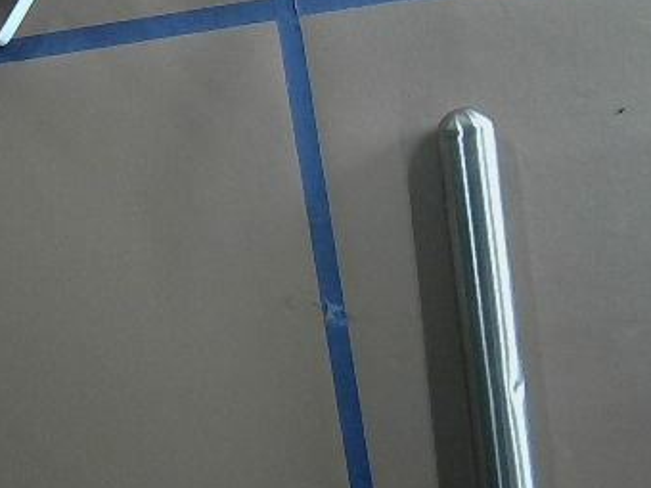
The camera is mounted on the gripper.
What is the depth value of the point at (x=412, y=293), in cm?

39.2 centimetres.

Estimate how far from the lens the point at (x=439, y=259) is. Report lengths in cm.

39.1 centimetres.

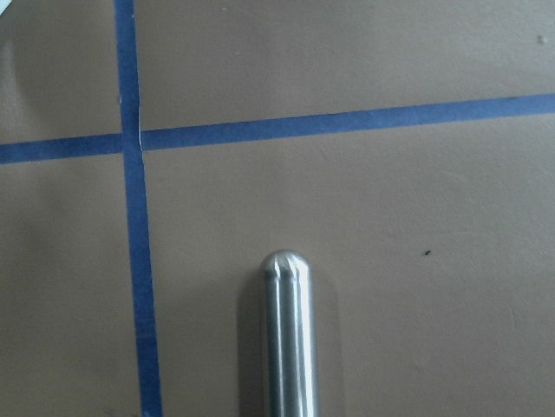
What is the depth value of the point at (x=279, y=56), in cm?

19.8 centimetres.

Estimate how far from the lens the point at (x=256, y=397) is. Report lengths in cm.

18.6 centimetres.

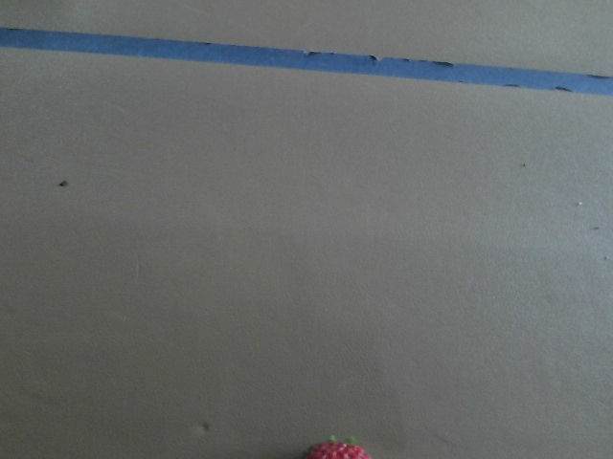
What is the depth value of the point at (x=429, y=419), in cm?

17.3 centimetres.

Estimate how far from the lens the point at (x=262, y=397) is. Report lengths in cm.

17.2 centimetres.

